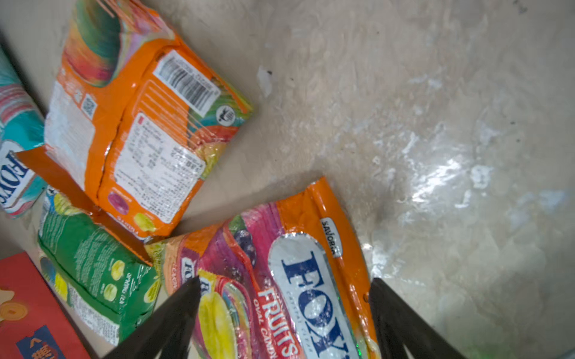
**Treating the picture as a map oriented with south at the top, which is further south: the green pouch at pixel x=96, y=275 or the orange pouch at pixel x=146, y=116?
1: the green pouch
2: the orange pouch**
2

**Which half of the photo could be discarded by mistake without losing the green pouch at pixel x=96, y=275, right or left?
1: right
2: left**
1

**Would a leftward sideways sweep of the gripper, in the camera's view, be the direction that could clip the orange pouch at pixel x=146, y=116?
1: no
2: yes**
2

